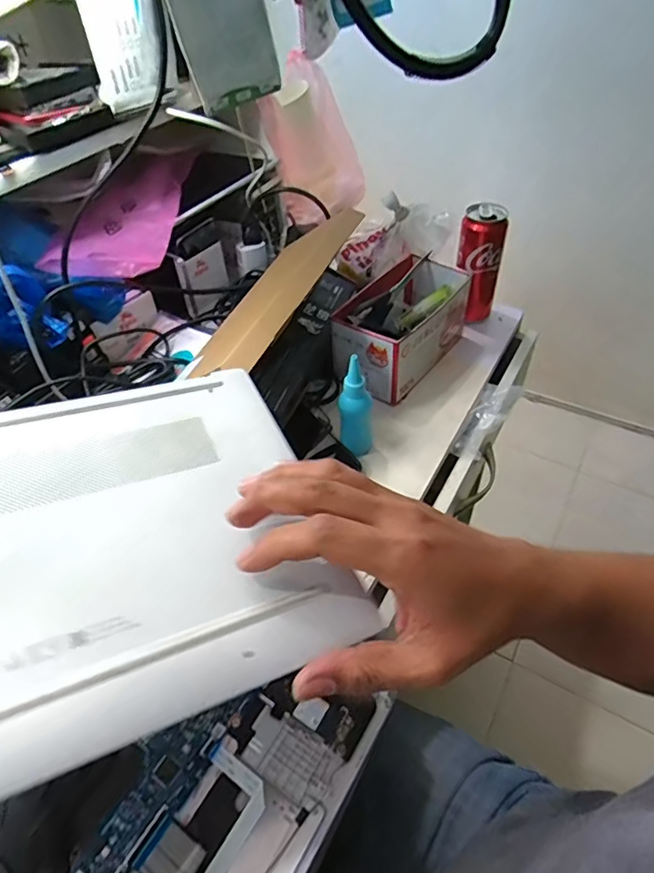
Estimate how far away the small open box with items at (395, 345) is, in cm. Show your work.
Edge pixels: (448, 266), (340, 380)
Actual span ~ 20.1 cm
Span in pixels = sqrt((448 - 340)**2 + (380 - 266)**2) = 157 px
Focal length ~ 520 px
Depth = focal length * actual span / span in pixels = 520 * 20.1 / 157 = 66.6 cm
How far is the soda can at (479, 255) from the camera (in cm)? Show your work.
Edge pixels: (488, 202), (468, 323)
Actual span ~ 16.3 cm
Span in pixels = sqrt((488 - 468)**2 + (323 - 202)**2) = 123 px
Depth = focal length * actual span / span in pixels = 520 * 16.3 / 123 = 68.9 cm
